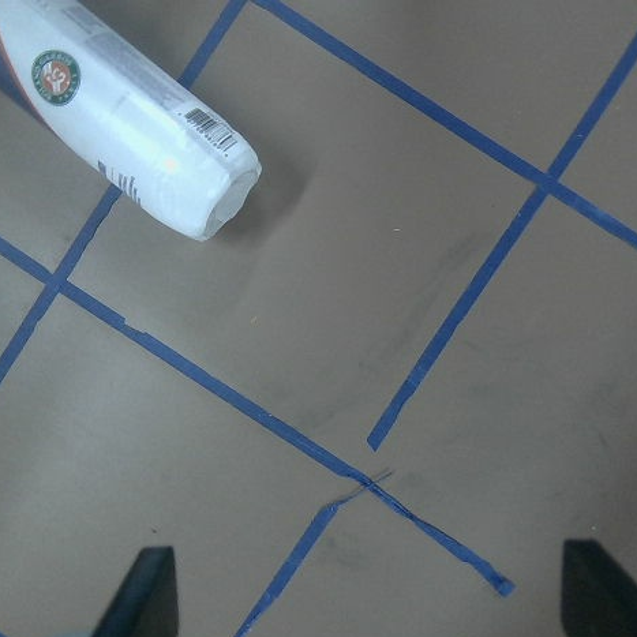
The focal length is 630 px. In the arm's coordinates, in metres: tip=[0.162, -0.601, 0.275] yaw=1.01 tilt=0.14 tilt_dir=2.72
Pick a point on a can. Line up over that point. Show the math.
Can: pixel (126, 116)
Where the gripper would land: (345, 422)
Error right in the picture ≈ -0.123 m
Error up in the picture ≈ 0.186 m
Picture right, in the arm's axes = (cos(yaw), sin(yaw)) = (cos(1.01), sin(1.01)) = (0.532, 0.847)
Picture up, in the arm's axes = (-sin(yaw), cos(yaw)) = (-0.847, 0.532)
Move = error right × picture right + error up × picture up = -0.123 × (0.532, 0.847) + 0.186 × (-0.847, 0.532) = (-0.223, -0.005) m
Target = tip + move = (0.162, -0.601) + (-0.223, -0.005) = (-0.061, -0.606) m
Length of the move = √((-0.223)² + (-0.005)²) = 0.223 m
Already lined up (within 0.02 m)? 0.223 ≥ 0.02, so no
